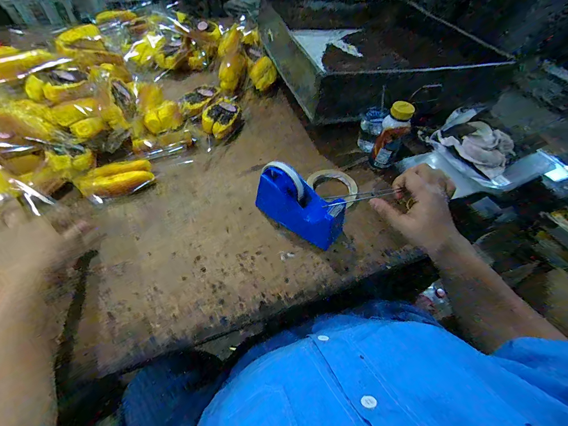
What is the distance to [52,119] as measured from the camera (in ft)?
1.53

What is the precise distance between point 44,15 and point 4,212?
120.5 cm

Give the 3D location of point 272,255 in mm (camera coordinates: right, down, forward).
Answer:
(-20, 71, 452)

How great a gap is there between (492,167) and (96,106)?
0.77 meters

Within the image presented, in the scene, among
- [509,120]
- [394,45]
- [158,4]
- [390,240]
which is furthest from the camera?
[158,4]

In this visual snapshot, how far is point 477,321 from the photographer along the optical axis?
34.8 centimetres

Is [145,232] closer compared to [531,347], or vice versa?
[531,347]

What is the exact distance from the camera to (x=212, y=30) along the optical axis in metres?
0.81

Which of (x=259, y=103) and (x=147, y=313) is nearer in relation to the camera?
(x=147, y=313)

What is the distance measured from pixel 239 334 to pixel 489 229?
1.665ft

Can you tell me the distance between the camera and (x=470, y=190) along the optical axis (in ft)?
1.72

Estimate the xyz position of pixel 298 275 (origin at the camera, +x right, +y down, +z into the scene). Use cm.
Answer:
(2.3, 10.1, 43.5)

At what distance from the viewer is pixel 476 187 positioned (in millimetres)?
515

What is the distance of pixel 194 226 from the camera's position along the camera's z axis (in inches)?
18.84

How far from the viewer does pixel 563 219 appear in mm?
469

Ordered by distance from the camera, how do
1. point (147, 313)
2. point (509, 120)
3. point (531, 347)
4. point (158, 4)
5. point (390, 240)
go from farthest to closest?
point (158, 4), point (509, 120), point (390, 240), point (147, 313), point (531, 347)

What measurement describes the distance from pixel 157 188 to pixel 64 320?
0.862 feet

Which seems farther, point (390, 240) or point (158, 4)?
point (158, 4)

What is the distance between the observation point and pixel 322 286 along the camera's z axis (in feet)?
1.40

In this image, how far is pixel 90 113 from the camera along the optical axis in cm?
50.4

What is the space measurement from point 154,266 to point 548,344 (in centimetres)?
52.9

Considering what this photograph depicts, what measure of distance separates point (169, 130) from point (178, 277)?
325 millimetres

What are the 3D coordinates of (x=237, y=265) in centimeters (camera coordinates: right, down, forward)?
(-7.6, 8.6, 43.8)
